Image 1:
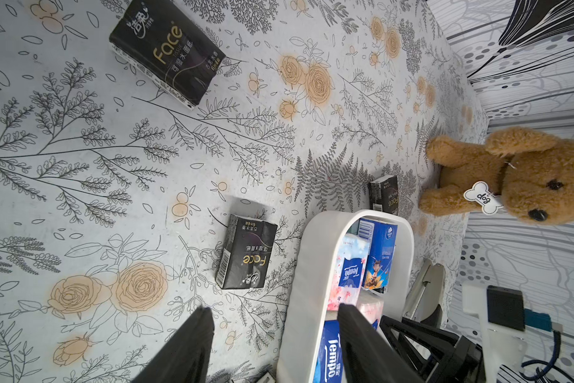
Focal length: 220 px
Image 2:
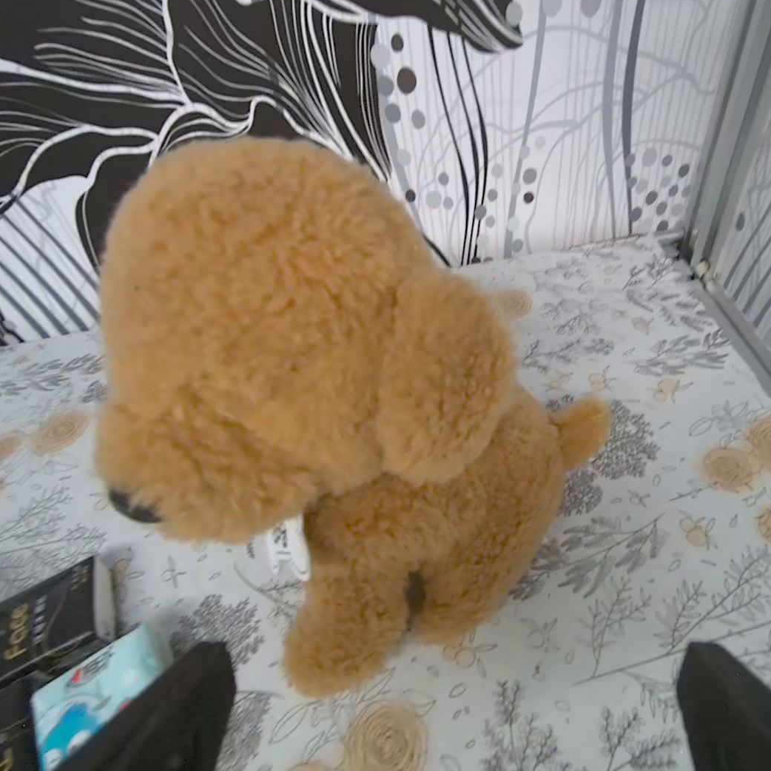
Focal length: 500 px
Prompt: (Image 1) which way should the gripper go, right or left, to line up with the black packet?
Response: left

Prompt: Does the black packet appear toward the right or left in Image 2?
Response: left

